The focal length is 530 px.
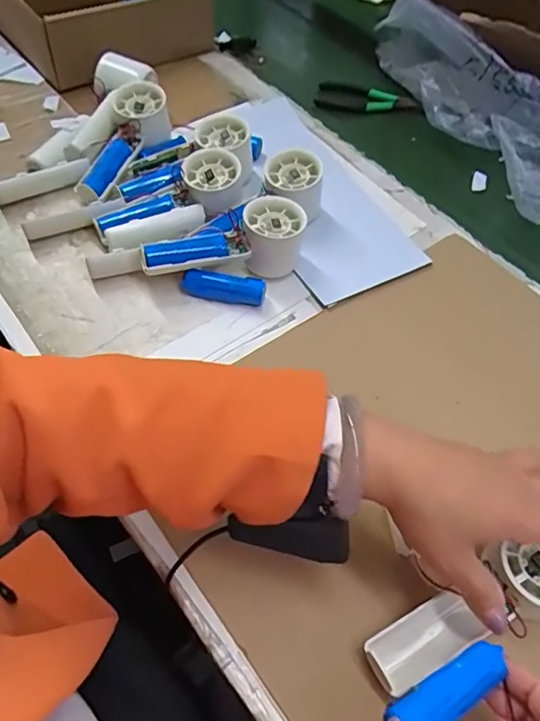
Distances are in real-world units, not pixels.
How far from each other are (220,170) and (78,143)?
0.154 m

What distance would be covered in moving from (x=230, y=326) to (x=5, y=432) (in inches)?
9.80

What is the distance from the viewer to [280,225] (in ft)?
1.610

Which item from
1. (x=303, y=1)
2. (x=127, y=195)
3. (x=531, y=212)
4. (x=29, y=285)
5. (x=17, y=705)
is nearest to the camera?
(x=17, y=705)

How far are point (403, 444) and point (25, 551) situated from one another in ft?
1.271

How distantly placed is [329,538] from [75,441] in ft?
0.503

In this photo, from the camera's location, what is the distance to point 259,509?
28.3 cm

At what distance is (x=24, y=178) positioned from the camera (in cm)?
52.2

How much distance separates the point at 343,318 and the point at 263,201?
5.14 inches

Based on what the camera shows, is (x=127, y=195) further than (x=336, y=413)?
Yes

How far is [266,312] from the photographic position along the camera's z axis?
490mm

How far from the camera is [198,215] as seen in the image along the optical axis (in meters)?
0.518

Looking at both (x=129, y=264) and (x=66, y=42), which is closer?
(x=129, y=264)

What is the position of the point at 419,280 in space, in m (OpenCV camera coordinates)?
(0.147, -0.079, 0.518)

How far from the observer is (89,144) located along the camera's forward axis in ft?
1.805

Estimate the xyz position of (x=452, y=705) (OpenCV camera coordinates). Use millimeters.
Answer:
(88, 167, 253)

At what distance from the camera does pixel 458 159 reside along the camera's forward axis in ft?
2.145

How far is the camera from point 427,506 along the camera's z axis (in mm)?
276

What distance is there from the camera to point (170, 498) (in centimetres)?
27.4

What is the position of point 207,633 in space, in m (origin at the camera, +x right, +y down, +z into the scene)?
(-0.040, 0.174, 0.335)

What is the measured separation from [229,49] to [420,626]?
77.1 centimetres

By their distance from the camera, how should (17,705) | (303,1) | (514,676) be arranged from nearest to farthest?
(17,705) → (514,676) → (303,1)
